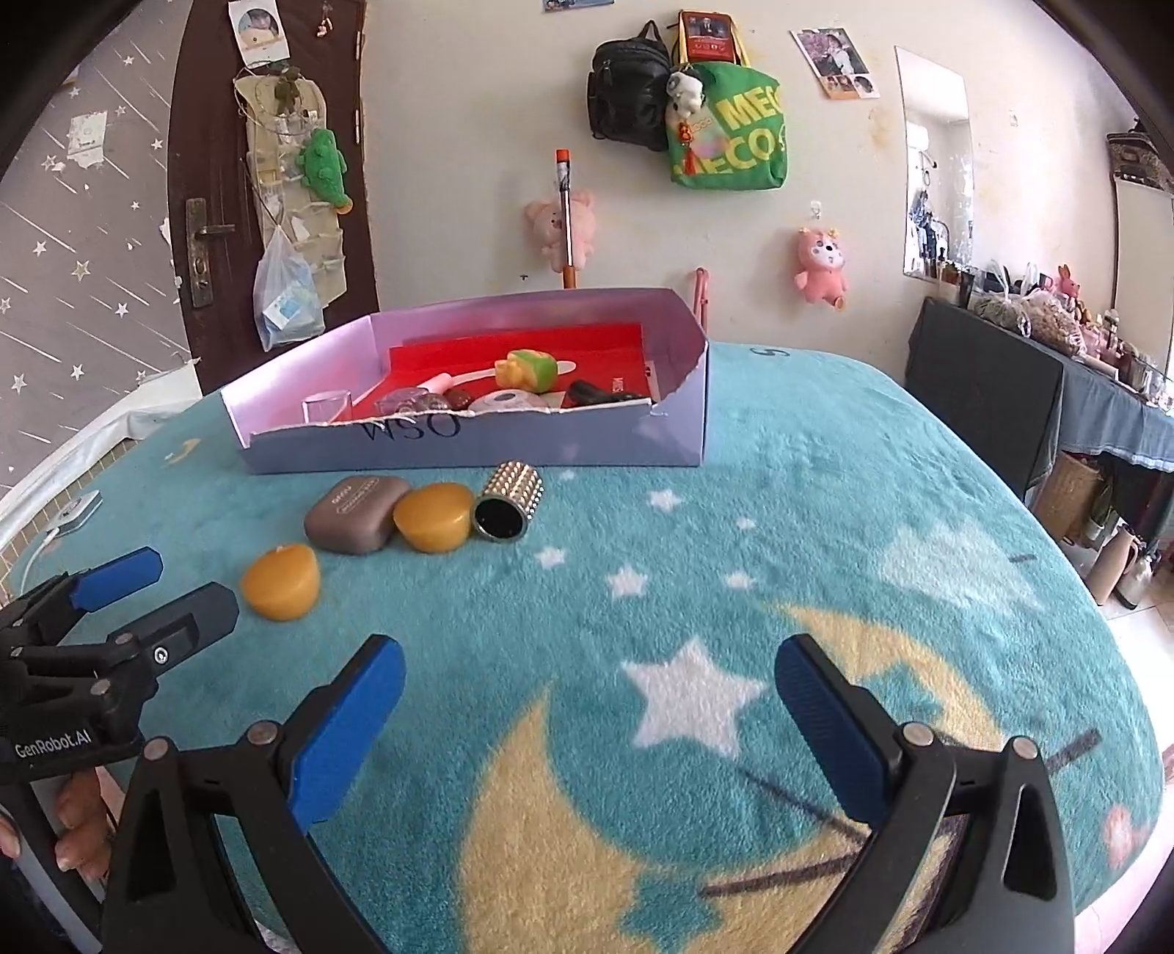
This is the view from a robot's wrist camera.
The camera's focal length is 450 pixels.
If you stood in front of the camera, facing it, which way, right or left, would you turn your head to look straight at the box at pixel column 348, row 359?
right
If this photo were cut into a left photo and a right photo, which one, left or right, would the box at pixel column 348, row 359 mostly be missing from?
right
